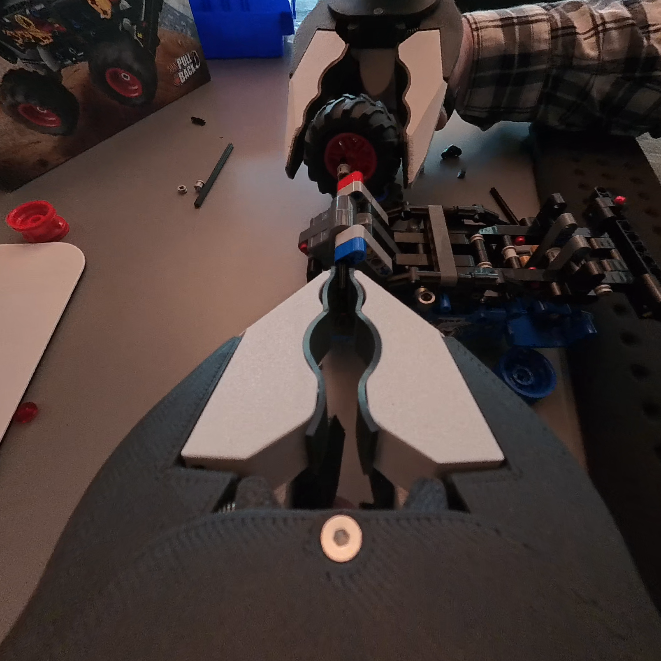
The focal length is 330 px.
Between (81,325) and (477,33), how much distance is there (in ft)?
1.216

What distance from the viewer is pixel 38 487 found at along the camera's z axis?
7.13 inches

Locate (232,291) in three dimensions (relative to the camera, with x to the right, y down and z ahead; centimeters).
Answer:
(-7.1, -2.9, 24.2)

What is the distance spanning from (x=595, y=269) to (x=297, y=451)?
149 mm

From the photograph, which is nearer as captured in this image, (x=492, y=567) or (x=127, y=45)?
(x=492, y=567)

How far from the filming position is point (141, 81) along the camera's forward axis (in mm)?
341

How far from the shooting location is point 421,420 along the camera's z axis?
0.072 metres

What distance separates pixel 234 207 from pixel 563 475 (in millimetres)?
292

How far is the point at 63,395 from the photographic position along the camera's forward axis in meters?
0.205

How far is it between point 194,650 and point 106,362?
21.3 cm

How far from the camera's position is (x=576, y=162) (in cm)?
28.2

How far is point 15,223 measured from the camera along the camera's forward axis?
0.257m

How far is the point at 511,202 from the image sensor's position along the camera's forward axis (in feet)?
0.936

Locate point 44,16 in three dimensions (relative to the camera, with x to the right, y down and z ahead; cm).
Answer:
(-23.0, -25.3, 25.9)

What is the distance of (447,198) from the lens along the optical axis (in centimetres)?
29.0

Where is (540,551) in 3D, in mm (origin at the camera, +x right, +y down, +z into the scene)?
(32, 34, 52)

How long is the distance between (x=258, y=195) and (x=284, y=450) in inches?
10.83

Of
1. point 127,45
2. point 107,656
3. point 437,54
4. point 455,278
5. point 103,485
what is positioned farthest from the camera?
point 127,45

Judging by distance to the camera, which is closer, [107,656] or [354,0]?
[107,656]

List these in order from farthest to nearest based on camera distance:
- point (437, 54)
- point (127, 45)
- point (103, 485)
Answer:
point (127, 45) → point (437, 54) → point (103, 485)

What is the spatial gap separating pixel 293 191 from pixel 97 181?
183 millimetres

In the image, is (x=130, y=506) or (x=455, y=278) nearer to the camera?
(x=130, y=506)

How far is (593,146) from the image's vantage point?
29.2 cm
